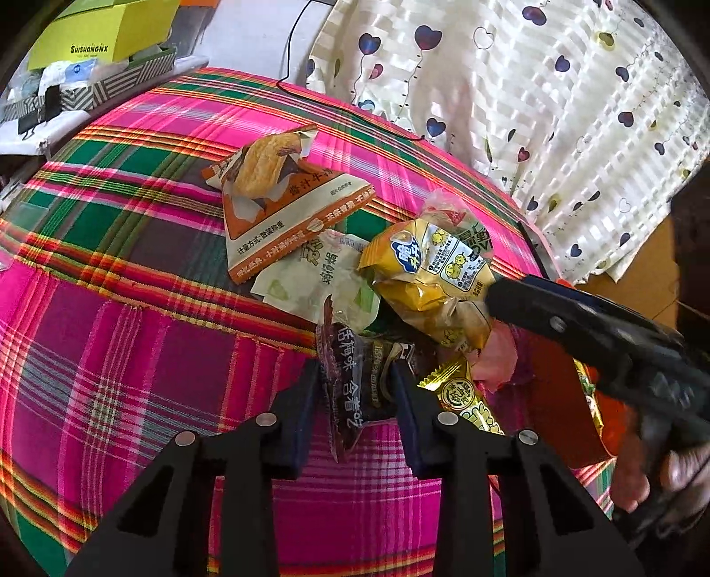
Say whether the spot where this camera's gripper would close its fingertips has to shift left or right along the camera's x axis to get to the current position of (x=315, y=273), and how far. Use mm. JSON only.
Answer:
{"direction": "left", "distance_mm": 19}

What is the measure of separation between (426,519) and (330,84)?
667 millimetres

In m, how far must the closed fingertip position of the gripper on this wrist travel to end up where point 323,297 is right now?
0.038

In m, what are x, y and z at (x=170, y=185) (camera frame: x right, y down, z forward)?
(-0.128, -0.079, 0.148)

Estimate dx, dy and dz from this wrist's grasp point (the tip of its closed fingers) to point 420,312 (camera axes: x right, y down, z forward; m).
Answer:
(0.034, -0.028, 0.004)

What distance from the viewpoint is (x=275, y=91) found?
0.325 metres

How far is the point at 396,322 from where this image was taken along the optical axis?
15.5 centimetres

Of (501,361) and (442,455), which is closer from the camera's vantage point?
(442,455)

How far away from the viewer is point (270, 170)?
12.6cm

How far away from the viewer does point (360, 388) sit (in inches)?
4.08

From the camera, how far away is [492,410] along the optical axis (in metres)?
0.168

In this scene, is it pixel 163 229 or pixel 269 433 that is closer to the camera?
pixel 269 433

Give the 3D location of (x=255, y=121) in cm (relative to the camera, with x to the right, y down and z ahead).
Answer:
(-10.7, -19.4, 24.0)

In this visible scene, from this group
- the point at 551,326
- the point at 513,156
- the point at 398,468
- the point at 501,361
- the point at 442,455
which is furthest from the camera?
the point at 513,156

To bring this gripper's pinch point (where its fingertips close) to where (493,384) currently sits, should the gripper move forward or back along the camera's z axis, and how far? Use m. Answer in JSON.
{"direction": "forward", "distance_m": 0.023}

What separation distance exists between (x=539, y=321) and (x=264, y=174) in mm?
148

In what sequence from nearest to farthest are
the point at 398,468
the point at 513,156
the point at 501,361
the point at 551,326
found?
the point at 551,326
the point at 398,468
the point at 501,361
the point at 513,156

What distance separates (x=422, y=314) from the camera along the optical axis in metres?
0.135

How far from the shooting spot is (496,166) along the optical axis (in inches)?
23.20

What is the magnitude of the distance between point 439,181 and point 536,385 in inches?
11.99

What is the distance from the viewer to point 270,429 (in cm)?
7.1

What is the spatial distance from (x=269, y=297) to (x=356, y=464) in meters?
0.090

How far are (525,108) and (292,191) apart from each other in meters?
0.684

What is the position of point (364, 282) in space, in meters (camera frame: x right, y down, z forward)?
(0.006, -0.009, 0.151)

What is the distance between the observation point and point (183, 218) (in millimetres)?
141
